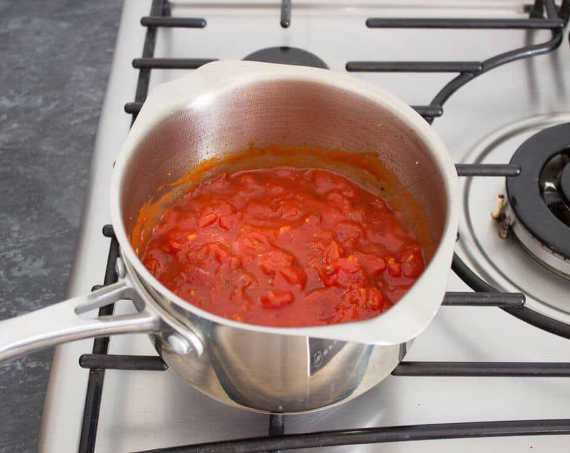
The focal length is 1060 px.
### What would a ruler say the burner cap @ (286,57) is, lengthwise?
About 58 millimeters

